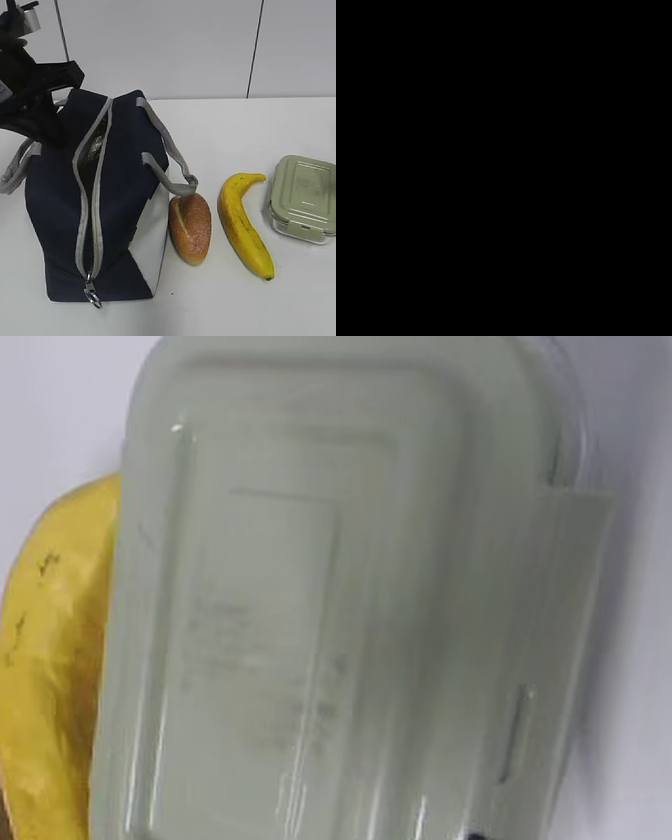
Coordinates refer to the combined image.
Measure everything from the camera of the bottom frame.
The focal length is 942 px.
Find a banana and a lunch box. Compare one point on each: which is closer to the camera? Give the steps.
Banana: at (66, 806), depth ≈ 27.5 cm
Lunch box: at (326, 652), depth ≈ 17.7 cm
Compare the depths: 17.7 < 27.5
Closer: lunch box
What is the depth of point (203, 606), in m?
0.197
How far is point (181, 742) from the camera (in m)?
0.205
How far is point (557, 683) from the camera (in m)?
0.167
